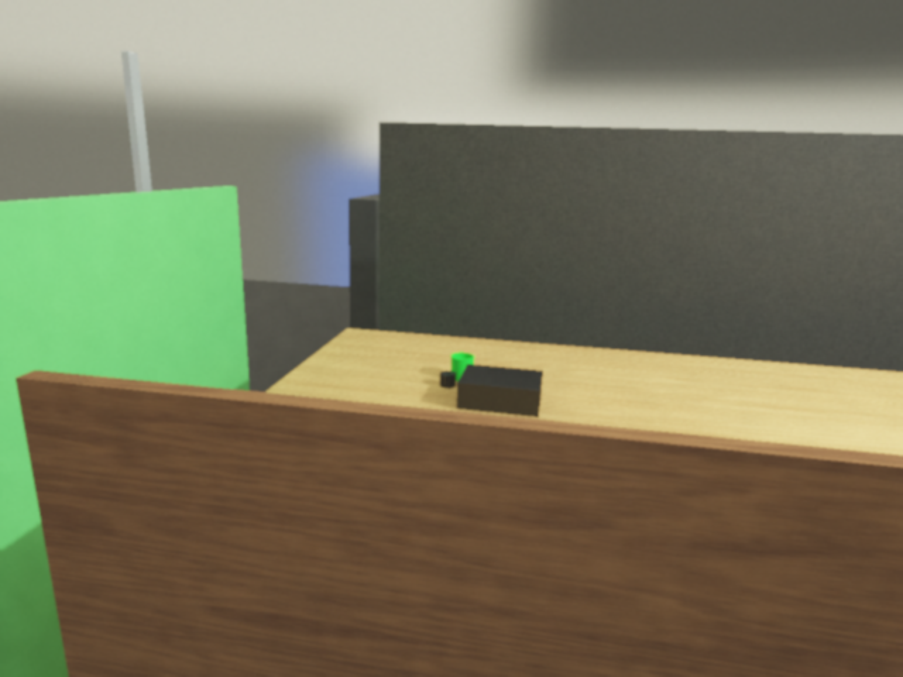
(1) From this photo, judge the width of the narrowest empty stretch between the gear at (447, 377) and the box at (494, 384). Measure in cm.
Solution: 1.6 cm.
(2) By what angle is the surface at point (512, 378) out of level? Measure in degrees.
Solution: 0°.
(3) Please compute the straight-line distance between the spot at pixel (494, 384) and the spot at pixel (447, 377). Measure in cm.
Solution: 11.0 cm.
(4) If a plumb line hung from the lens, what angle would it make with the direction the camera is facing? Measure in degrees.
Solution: 74°.
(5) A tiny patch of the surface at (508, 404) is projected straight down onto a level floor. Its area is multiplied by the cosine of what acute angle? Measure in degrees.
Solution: 90°.
